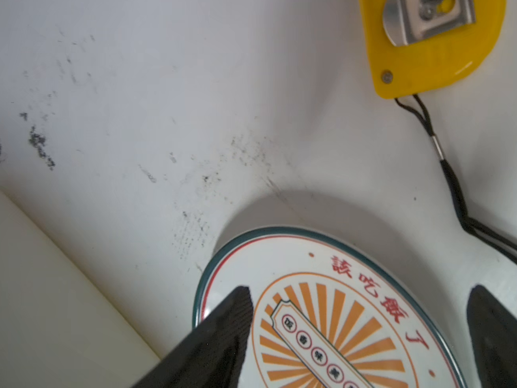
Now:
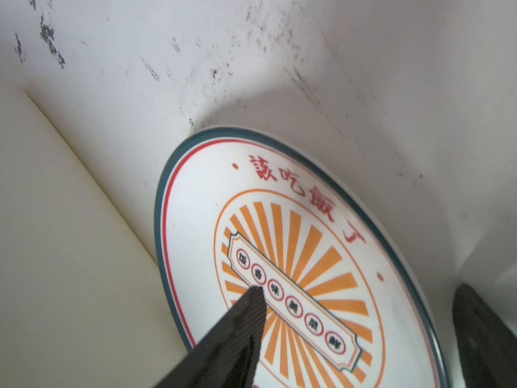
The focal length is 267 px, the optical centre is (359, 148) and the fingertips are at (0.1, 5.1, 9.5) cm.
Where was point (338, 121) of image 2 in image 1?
[299, 211]
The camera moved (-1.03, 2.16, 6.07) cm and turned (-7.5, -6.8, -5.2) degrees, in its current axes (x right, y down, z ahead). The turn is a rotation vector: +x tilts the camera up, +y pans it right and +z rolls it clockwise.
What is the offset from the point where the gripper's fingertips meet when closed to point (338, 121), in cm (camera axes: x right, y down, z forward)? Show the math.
In image 1: (299, 211)
Lens distortion: small, but non-square pixels can throw off triangulation
Depth by eye ≈ 10.7 cm
Right of the camera = (x − centre x) × depth ÷ focal length = (338 − 359) × 10.7 ÷ 267 = -0.8 cm
Down from the camera = (y − centre y) × depth ÷ focal length = (121 − 148) × 10.7 ÷ 267 = -1.1 cm
From the fingertips = (right, down, depth) − fingertips = (-0.8, -1.1, 10.7) − (0.1, 5.1, 9.5) = (-0.9, -6.2, 1.2) cm
Is that point where the fingertips would close? no
